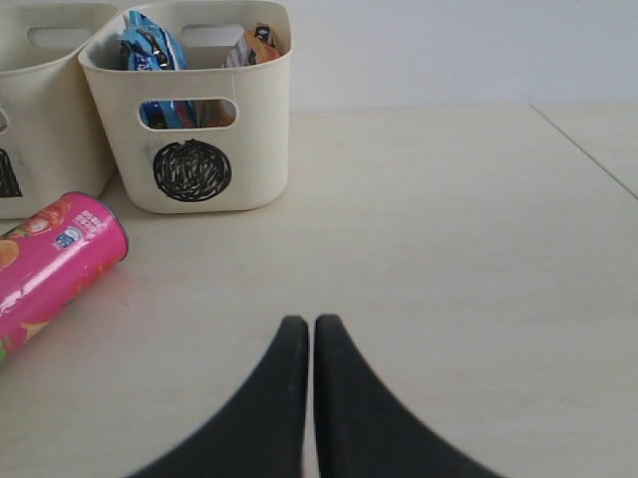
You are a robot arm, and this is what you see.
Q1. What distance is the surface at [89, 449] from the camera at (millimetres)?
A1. Its depth is about 281 mm.

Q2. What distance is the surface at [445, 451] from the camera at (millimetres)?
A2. Its depth is about 65 mm.

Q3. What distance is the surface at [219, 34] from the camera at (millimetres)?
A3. Its depth is about 600 mm.

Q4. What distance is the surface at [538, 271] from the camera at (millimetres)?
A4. Its depth is about 404 mm.

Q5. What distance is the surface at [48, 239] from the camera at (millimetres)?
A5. Its depth is about 343 mm.

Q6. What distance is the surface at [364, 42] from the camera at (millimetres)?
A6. Its depth is about 628 mm.

